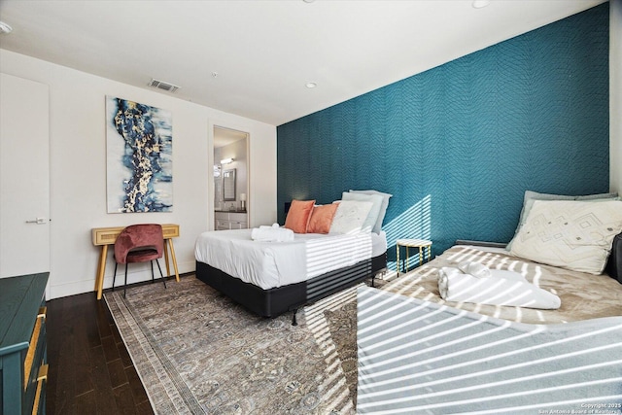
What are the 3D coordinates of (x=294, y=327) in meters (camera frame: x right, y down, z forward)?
(-0.14, 1.05, 2.19)

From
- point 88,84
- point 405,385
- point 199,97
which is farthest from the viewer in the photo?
point 199,97

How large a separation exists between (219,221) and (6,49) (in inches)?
159

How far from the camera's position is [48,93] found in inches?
113

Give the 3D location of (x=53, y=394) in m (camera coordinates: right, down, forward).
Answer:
(-1.50, 1.09, 1.45)

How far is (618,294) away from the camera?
120cm

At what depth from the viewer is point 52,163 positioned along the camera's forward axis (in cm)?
296

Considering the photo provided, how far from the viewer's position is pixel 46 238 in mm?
2857

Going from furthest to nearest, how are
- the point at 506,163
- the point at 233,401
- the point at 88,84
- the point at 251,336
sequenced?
the point at 88,84 > the point at 506,163 > the point at 251,336 > the point at 233,401

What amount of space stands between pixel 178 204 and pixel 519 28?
15.6ft

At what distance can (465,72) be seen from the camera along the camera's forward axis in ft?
9.37

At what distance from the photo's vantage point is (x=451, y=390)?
905mm

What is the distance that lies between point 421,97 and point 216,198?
5770 millimetres

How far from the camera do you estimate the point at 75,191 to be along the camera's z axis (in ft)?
10.2

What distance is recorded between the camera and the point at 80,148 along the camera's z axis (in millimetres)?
3145

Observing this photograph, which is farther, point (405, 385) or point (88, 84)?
point (88, 84)

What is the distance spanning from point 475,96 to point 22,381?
3.83m

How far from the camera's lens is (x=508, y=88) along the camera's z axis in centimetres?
256

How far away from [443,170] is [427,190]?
0.31 metres

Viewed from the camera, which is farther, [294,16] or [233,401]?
[294,16]

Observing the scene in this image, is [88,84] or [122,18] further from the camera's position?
[88,84]

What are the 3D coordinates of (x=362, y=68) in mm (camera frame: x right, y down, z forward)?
(635, -1730, 3098)

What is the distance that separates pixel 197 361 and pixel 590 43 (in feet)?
13.4
